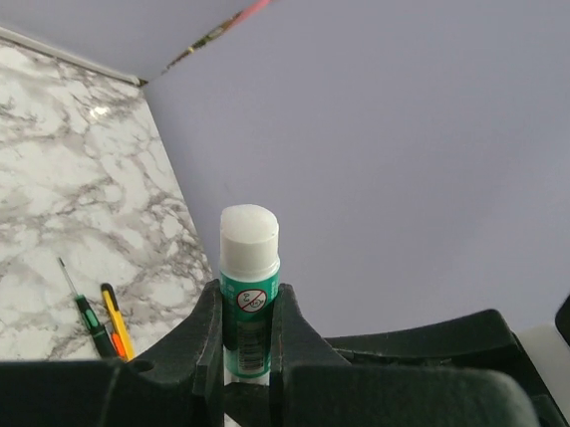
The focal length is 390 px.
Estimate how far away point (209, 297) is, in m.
0.125
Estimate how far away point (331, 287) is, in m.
0.694
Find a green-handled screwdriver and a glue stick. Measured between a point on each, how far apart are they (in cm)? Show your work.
Green-handled screwdriver: pixel (96, 328), depth ≈ 45.0 cm
Glue stick: pixel (249, 231), depth ≈ 11.3 cm
Offset in the image plane ≈ 22.2 cm
Depth offset = 45.0 - 11.3 = 33.7 cm
Distance = √(offset in the image plane² + depth offset²) = √(22.2² + 33.7²) = 40.4 cm
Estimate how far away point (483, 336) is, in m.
0.170
